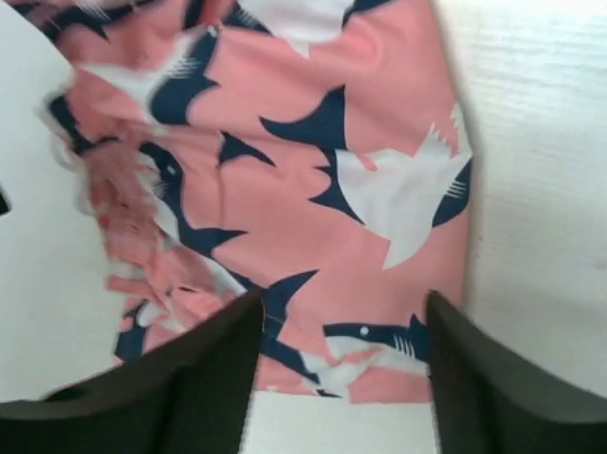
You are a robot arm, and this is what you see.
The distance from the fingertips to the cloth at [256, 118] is 6 inches.
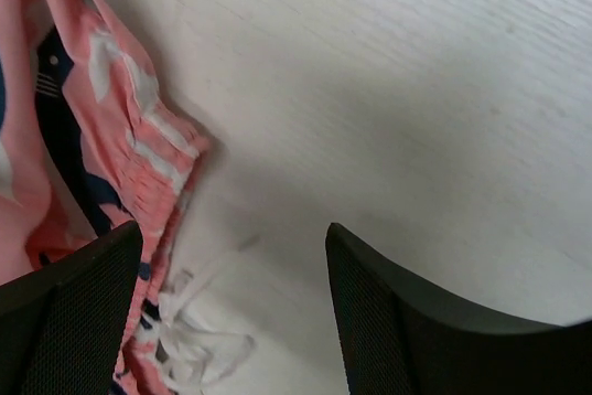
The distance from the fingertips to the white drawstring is 5 inches.
